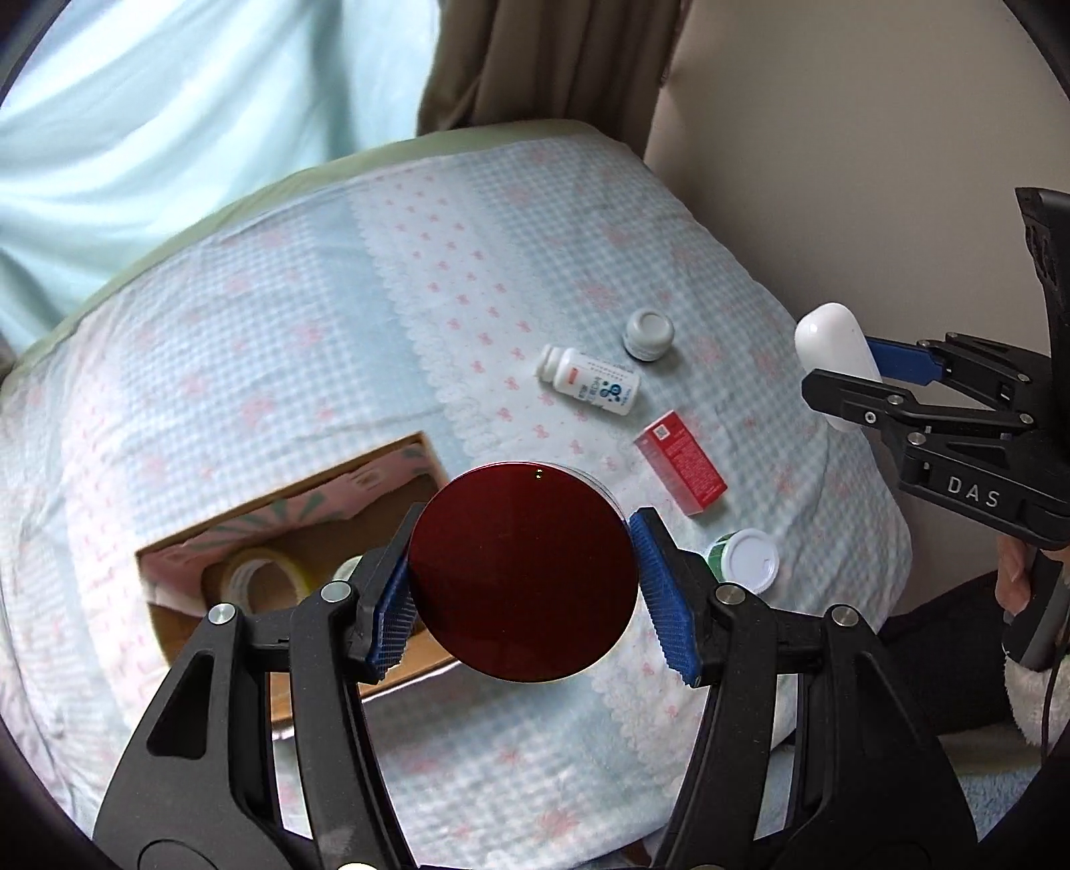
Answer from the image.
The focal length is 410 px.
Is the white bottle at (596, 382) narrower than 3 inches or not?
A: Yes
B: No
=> A
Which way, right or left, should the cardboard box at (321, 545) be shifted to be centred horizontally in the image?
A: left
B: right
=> B
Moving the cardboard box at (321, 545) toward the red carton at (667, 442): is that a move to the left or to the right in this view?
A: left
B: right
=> B
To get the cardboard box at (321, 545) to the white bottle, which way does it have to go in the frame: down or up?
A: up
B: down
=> A
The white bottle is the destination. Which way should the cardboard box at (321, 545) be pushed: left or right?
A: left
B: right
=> B
